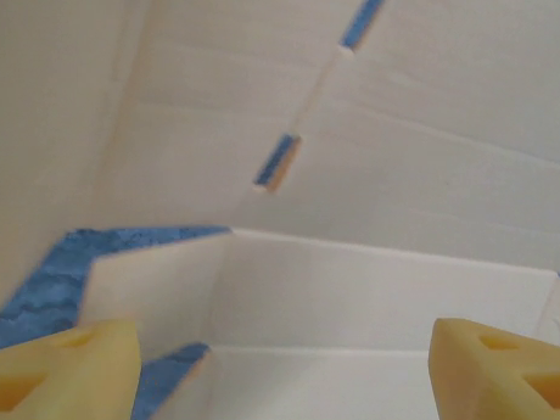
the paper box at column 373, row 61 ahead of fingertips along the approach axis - 1.2 in.
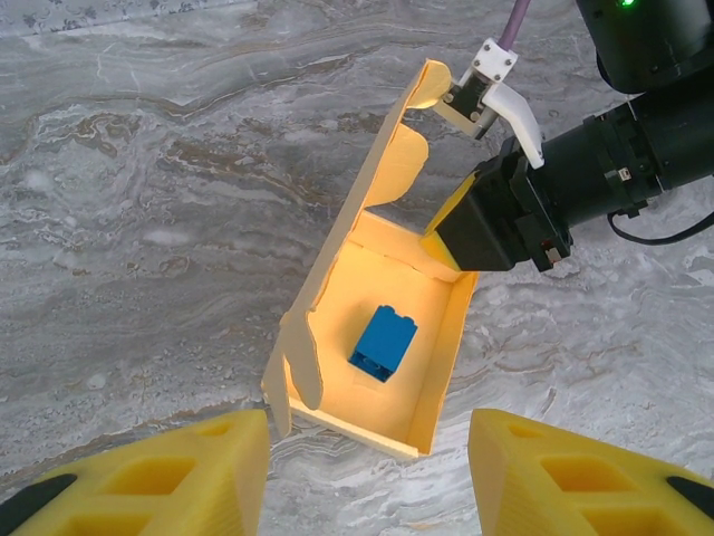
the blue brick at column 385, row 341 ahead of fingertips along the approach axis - 7.1 in.
